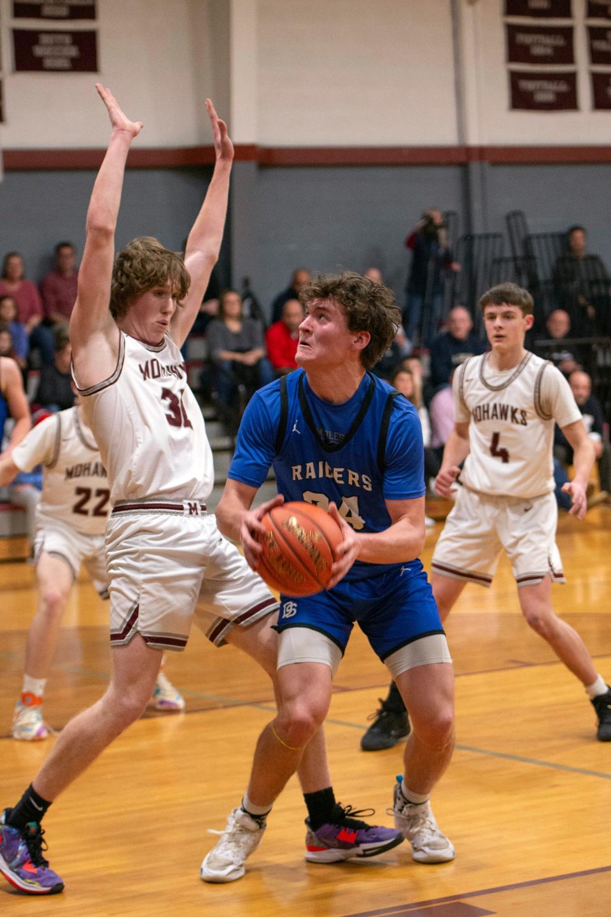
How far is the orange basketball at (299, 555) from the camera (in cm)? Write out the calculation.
Opposite edges: (299, 501), (299, 597)
True size ≈ 26.4 cm
Apparent size = 597 - 501 = 96 px
Focal length ≈ 1320 px
Distance from the camera = focal length * true size / apparent size = 1320 * 26.4 / 96 = 363.0 cm
